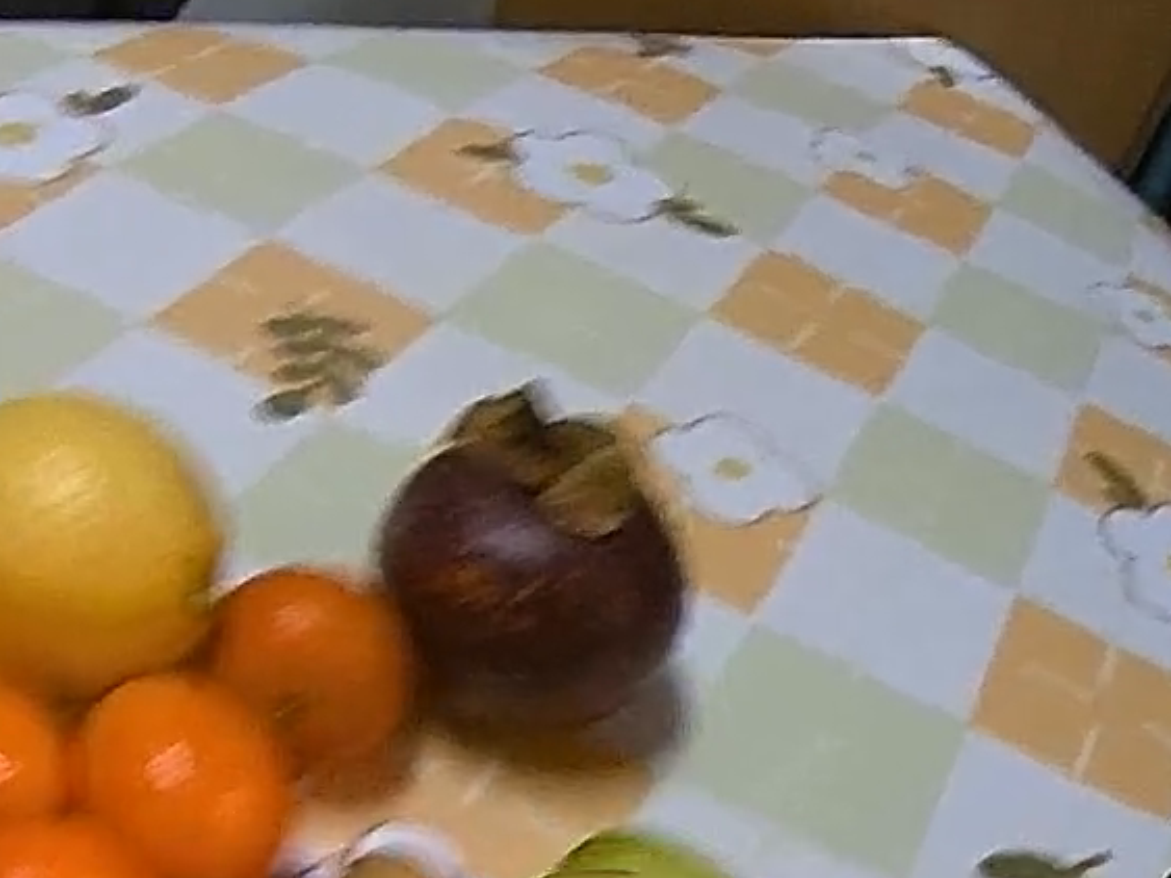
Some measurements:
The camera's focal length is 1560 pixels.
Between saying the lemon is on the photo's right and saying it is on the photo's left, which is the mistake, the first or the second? the first
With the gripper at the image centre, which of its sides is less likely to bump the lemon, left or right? right
